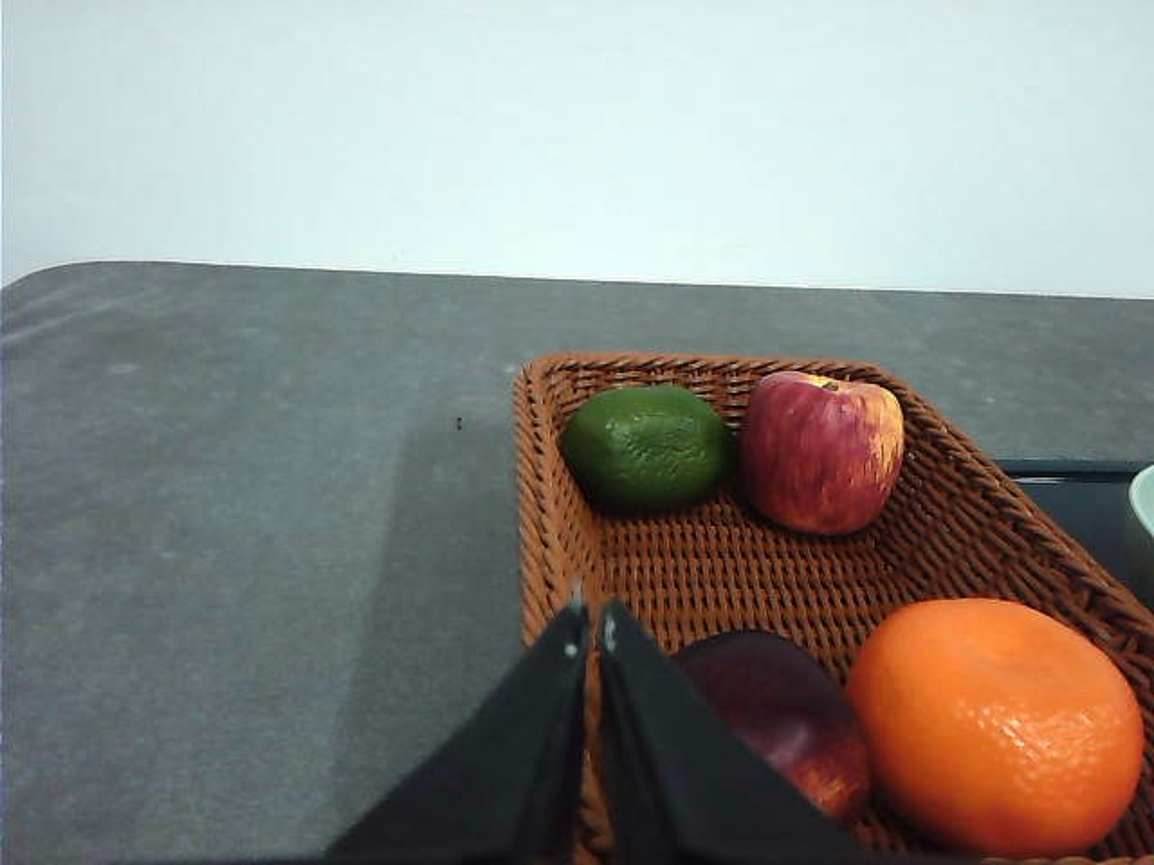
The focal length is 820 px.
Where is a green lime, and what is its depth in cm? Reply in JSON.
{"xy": [642, 449], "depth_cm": 35.4}
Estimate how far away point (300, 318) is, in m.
0.602
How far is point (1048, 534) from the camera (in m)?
0.298
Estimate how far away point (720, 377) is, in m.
0.420
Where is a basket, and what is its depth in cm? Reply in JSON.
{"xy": [707, 568], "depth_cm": 35.0}
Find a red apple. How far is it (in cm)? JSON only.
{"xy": [823, 442], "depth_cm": 34.1}
